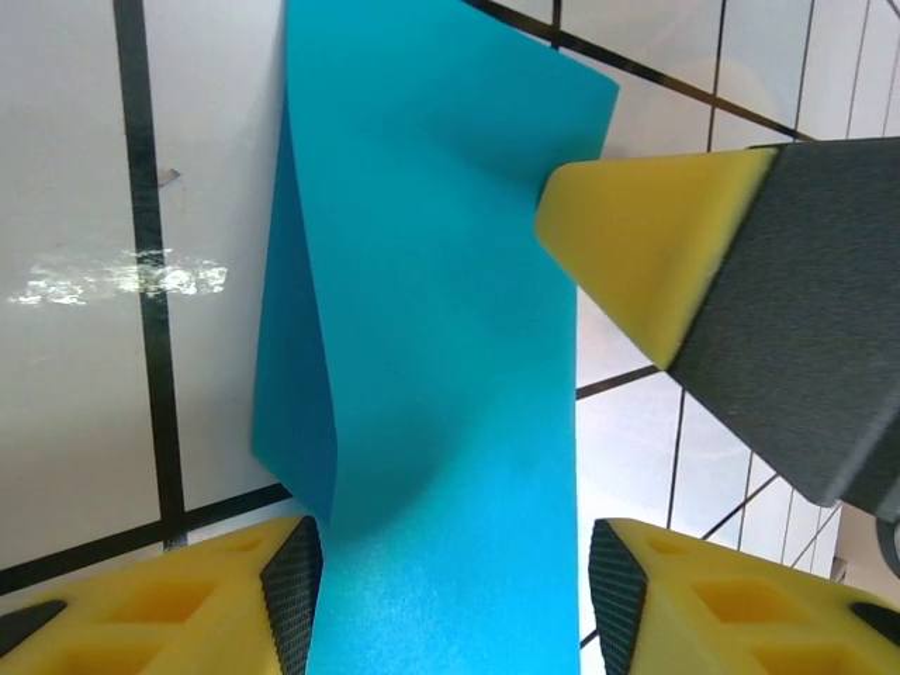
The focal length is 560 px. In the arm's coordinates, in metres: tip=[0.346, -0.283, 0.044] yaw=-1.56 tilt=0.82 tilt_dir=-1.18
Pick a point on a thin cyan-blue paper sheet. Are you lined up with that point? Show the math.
Thin cyan-blue paper sheet: at (416, 366)
Going straight down, the gripper lands at: (356, 489)
Error right in the picture ≈ 0.016 m
Error up in the picture ≈ 0.024 m
Picture right, in the arm's axes = (cos(yaw), sin(yaw)) = (cos(-1.56), sin(-1.56)) = (0.011, -1.000)
Picture up, in the arm's axes = (-sin(yaw), cos(yaw)) = (1.000, 0.011)
Move = error right × picture right + error up × picture up = 0.016 × (0.011, -1.000) + 0.024 × (1.000, 0.011) = (0.024, -0.016) m
Target = tip + move = (0.346, -0.283) + (0.024, -0.016) = (0.370, -0.299) m
Length of the move = √(0.024² + (-0.016)²) = 0.029 m
Lined up (within 0.02 m)? 0.029 ≥ 0.02, so no
